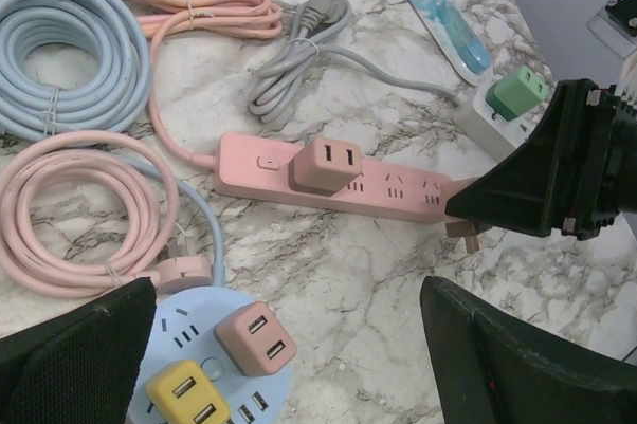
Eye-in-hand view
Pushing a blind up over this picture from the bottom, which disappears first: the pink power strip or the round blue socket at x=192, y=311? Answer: The round blue socket
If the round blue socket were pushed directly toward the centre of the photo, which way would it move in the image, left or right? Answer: Right
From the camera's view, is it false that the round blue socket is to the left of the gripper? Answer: No
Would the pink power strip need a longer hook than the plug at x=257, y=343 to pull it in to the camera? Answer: Yes
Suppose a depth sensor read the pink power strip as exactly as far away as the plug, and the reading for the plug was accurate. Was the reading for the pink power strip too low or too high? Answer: Too low
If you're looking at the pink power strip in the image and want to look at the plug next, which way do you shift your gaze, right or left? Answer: Left
